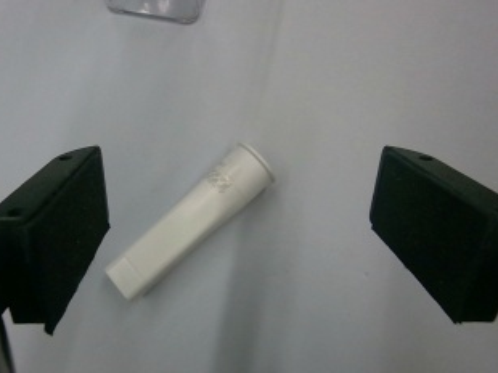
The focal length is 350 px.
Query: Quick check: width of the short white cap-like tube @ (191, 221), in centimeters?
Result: 2.0cm
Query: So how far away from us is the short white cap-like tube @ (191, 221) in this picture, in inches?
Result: 6.3in
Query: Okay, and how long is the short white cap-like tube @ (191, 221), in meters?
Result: 0.089m
